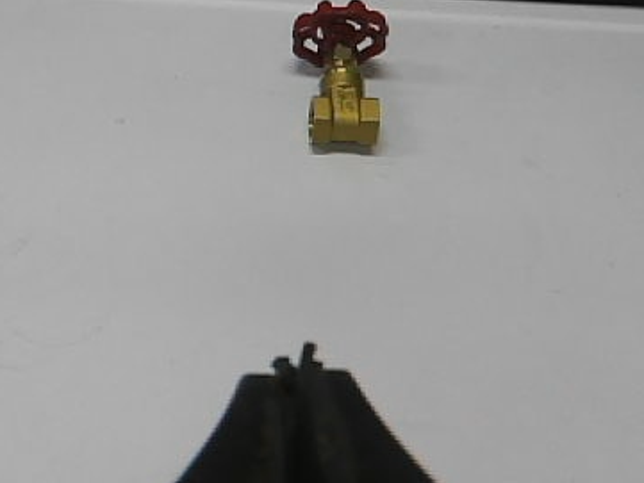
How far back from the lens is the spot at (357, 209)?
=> The spot at (357, 209) sits about 0.431 metres away.
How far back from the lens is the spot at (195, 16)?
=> The spot at (195, 16) sits about 0.506 metres away.
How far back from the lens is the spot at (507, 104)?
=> The spot at (507, 104) sits about 0.487 metres away.
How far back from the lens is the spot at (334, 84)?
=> The spot at (334, 84) sits about 0.446 metres away.
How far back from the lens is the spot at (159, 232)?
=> The spot at (159, 232) sits about 0.409 metres away.
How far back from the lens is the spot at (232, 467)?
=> The spot at (232, 467) sits about 0.095 metres away.
